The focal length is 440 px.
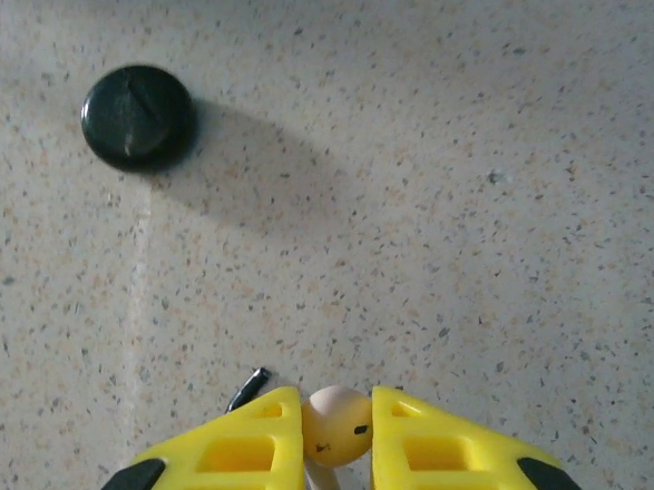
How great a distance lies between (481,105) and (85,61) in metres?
0.192

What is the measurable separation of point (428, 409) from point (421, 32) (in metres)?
0.187

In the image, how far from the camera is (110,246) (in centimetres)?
19.5

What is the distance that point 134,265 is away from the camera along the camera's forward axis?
19.3 cm

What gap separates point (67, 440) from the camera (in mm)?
179

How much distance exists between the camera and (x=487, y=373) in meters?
0.177

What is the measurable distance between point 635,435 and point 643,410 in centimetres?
1.1

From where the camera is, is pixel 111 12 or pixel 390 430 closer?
pixel 390 430

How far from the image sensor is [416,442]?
0.226ft

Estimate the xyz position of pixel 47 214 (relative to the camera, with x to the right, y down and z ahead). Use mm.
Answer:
(-128, -14, 199)

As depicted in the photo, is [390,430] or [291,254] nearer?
[390,430]

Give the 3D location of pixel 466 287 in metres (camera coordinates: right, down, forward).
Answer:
(0.059, 0.018, 0.184)

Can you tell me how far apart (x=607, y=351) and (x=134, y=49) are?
0.255 m

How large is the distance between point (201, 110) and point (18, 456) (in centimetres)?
16.8

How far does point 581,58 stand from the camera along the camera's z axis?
0.202 metres

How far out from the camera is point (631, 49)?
0.663 feet

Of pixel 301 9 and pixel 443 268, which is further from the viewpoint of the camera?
pixel 301 9

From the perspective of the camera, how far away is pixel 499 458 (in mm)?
62

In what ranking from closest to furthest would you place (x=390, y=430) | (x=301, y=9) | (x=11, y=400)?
1. (x=390, y=430)
2. (x=11, y=400)
3. (x=301, y=9)

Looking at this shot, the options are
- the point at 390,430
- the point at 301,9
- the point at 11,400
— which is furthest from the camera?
the point at 301,9

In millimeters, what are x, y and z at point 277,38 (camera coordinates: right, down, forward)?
(-24, -100, 212)

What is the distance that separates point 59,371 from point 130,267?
0.172ft

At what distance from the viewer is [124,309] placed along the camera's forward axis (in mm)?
189
